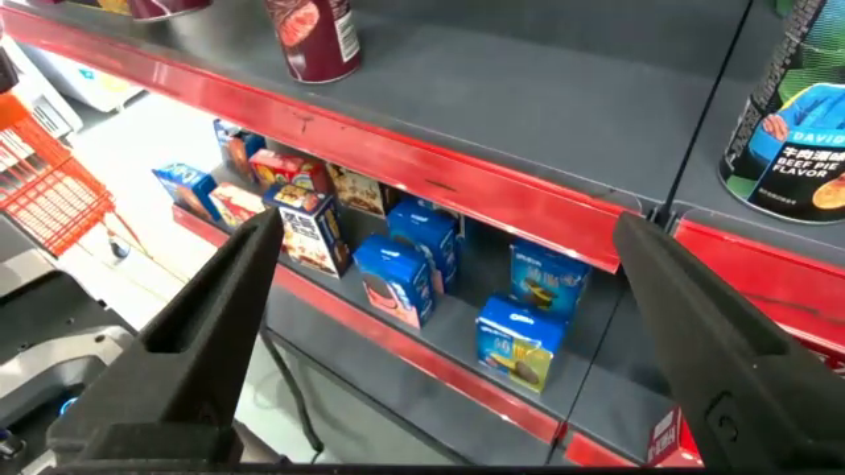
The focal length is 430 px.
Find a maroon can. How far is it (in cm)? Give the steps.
Location: (312, 21)
Opposite edges: (281, 44), (353, 27)
Apparent span = √((353 - 281)² + (44 - 27)²) = 74 px
True span ≈ 6.0 cm
Distance = focal length × true span / apparent span = 430 × 6.0 / 74 = 34.9 cm
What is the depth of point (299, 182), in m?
0.785
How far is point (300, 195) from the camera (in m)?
0.646
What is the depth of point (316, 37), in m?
0.339
